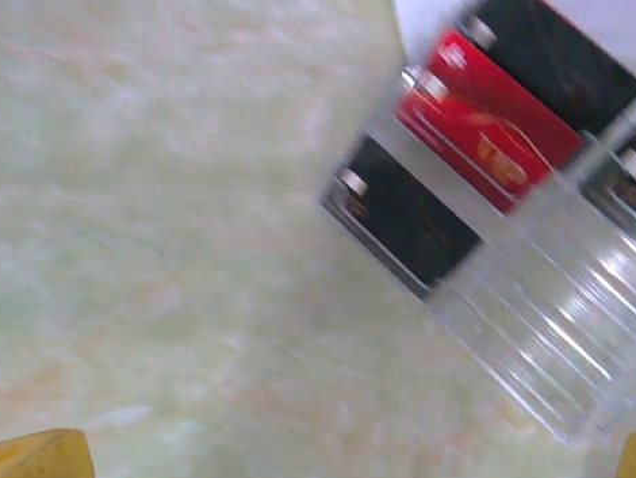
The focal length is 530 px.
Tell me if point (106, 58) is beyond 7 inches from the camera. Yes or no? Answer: yes
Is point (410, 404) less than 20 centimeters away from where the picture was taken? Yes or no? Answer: no
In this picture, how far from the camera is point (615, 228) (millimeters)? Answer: Looks like 258 millimeters.
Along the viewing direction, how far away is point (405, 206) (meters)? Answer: Somewhere near 0.285 meters.
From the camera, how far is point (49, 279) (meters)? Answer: 0.284 meters from the camera.
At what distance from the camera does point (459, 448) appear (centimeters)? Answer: 27.3 centimeters.
